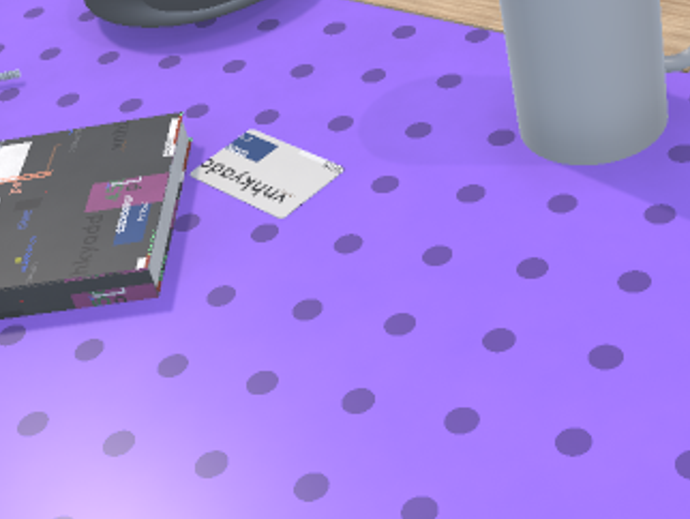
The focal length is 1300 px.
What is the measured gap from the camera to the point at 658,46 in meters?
0.697

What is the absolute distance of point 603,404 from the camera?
1.930 feet

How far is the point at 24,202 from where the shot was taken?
772 mm

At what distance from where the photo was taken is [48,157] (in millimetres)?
804

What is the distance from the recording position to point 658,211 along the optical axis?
2.229 feet

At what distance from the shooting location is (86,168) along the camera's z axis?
786 mm

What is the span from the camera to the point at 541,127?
72.0 cm

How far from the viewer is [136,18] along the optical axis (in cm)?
93.4
